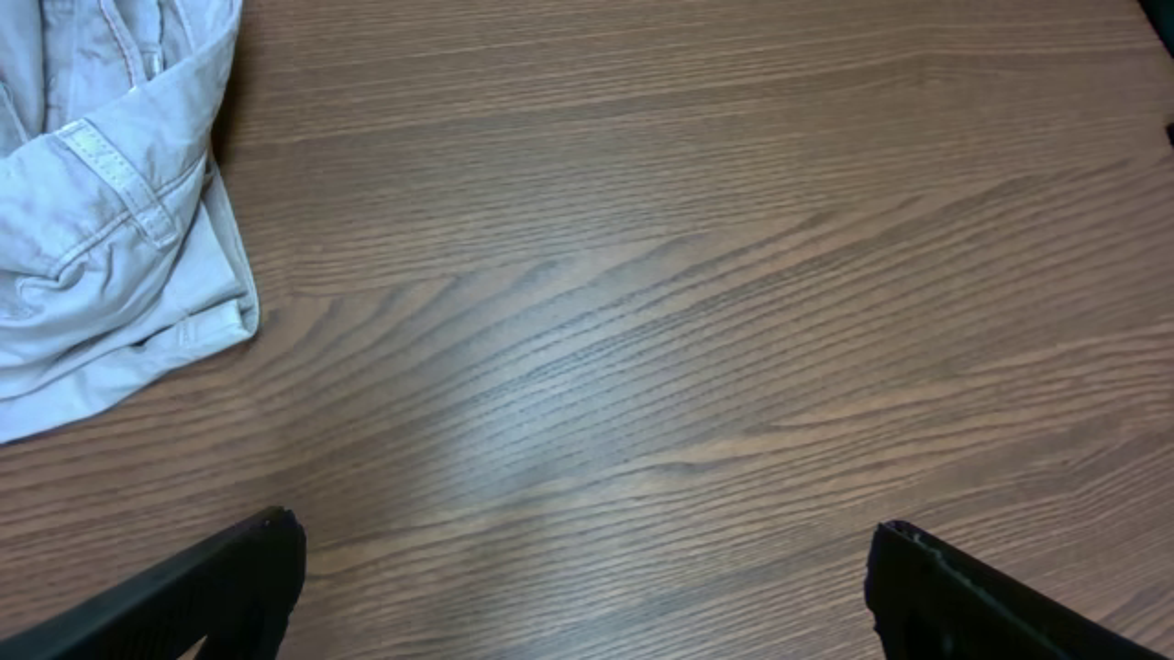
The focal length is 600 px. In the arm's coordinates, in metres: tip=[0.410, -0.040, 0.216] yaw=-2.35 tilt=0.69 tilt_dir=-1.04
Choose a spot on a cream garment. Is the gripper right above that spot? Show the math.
Cream garment: at (129, 292)
Where the gripper would land: (495, 481)
Offset right in the image ≈ -0.157 m
Offset up in the image ≈ 0.077 m
Image right, in the arm's axes = (cos(yaw), sin(yaw)) = (cos(-2.35), sin(-2.35)) = (-0.703, -0.711)
Image up, in the arm's axes = (-sin(yaw), cos(yaw)) = (0.711, -0.703)
Move = offset right × image right + offset up × image up = -0.157 × (-0.703, -0.711) + 0.077 × (0.711, -0.703) = (0.165, 0.057) m
New position = tip + move = (0.410, -0.040) + (0.165, 0.057) = (0.575, 0.017) m
Distance to move = √(0.165² + 0.057²) = 0.175 m
Lined up (within 0.02 m)? 0.175 ≥ 0.02, so no
